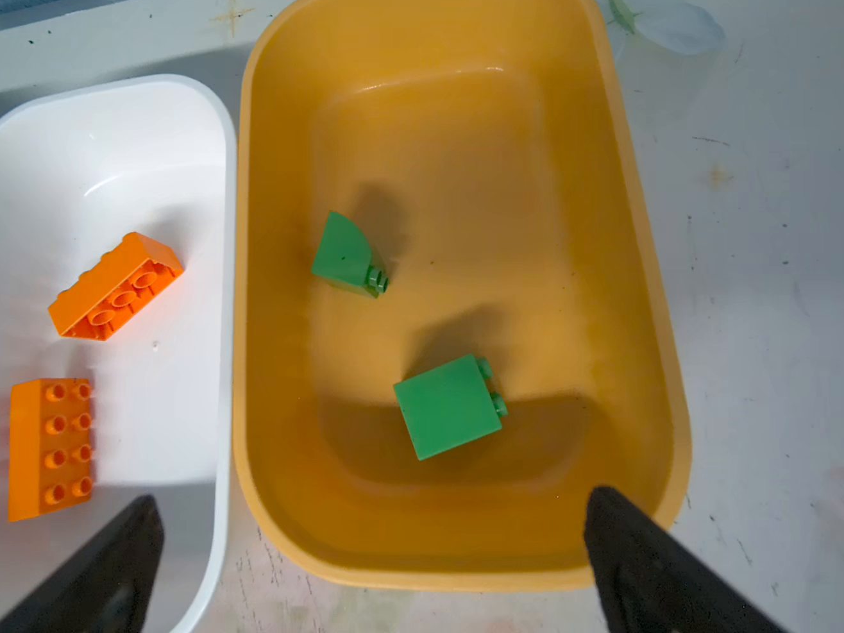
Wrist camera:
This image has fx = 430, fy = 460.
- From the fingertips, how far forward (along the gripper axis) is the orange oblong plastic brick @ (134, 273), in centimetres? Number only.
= 15
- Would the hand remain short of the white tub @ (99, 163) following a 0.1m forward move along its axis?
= Yes
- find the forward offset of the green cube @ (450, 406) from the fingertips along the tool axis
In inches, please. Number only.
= 3
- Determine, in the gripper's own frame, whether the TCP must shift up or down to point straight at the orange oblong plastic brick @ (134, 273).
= down
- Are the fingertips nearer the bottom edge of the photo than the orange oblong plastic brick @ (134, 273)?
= Yes
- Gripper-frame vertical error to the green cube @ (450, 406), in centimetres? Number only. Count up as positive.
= -5
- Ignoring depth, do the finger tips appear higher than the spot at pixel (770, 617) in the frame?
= Yes
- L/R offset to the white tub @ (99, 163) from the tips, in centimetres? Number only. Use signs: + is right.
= -17
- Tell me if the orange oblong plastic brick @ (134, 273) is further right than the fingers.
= No
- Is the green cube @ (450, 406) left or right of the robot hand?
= right
